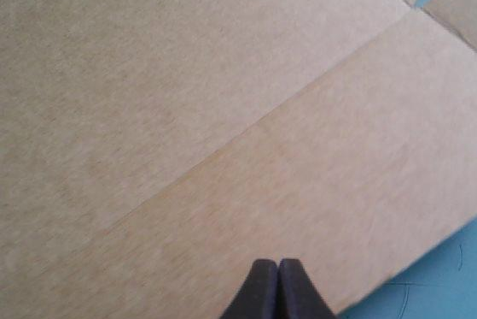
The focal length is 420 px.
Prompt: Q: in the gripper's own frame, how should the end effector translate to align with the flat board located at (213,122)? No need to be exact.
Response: Left: 0.04 m and up: 0.01 m.

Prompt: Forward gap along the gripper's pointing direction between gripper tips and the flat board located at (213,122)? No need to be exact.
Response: ~0.16 m.

